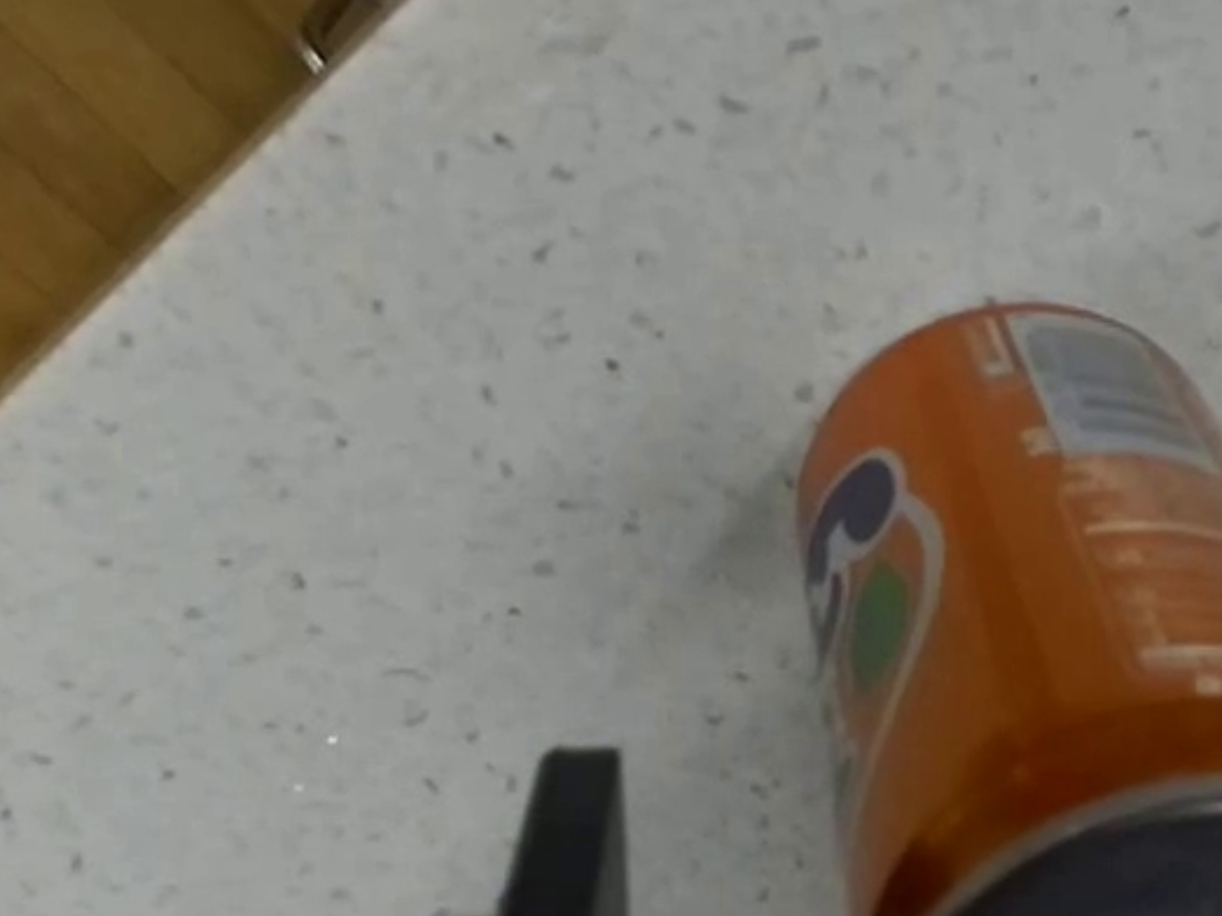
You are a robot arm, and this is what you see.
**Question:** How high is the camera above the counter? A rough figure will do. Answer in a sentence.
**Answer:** It's 208 mm up.

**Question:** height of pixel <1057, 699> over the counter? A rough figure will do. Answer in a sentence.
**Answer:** Its height is 90 mm.

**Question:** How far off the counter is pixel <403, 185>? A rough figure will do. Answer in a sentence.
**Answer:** Its height is 0 mm.

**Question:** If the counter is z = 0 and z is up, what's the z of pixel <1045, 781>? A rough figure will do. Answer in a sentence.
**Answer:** It's 98 mm up.

